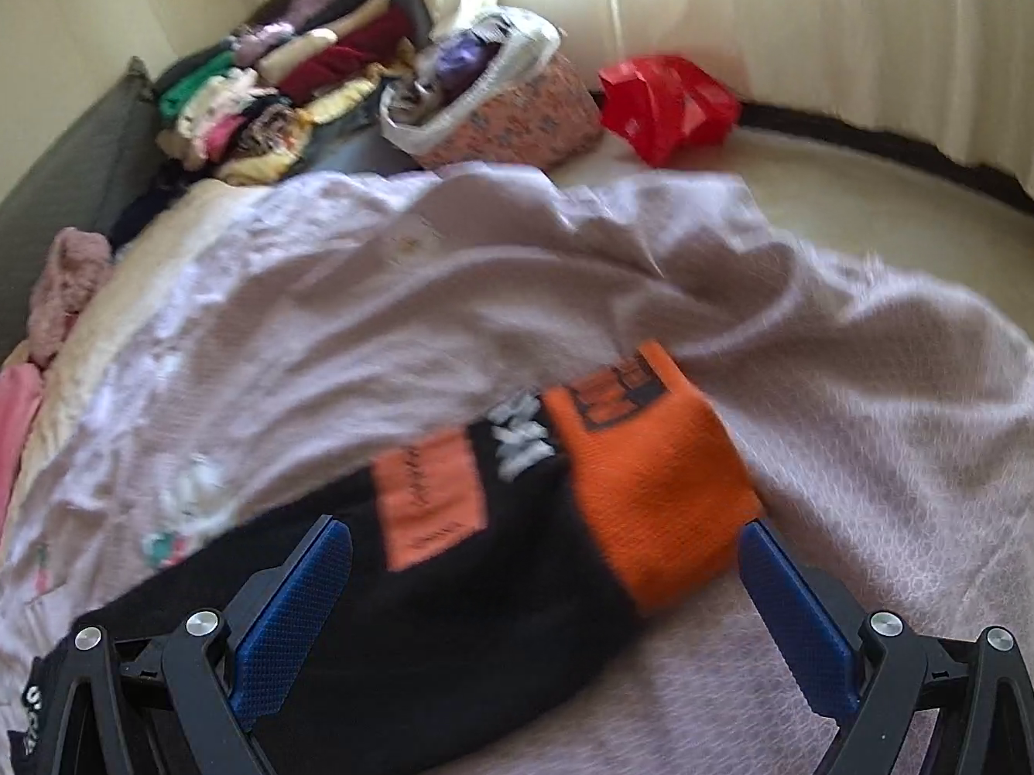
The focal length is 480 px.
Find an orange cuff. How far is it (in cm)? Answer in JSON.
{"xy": [649, 477], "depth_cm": 12.6}
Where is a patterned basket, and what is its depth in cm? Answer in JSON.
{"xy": [503, 107], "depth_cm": 106.0}
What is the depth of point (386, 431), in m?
0.184
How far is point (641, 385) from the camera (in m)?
0.149
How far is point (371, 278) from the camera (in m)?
0.241
